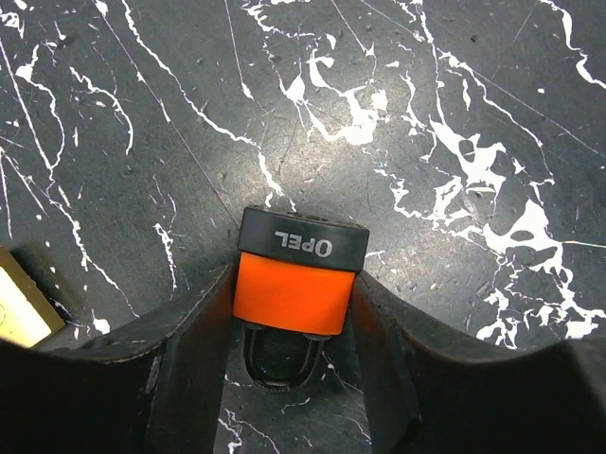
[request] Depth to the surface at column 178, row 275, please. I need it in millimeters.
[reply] 151 millimeters, roughly.
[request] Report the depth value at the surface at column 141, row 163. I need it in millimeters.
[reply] I'd estimate 148 millimeters.
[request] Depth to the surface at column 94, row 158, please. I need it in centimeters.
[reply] The depth is 14.7 centimeters.
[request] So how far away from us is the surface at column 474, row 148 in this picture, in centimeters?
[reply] The depth is 15.2 centimeters.
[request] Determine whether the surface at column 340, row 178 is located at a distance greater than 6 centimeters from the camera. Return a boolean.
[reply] True
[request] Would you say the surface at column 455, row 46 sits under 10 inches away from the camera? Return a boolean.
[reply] True
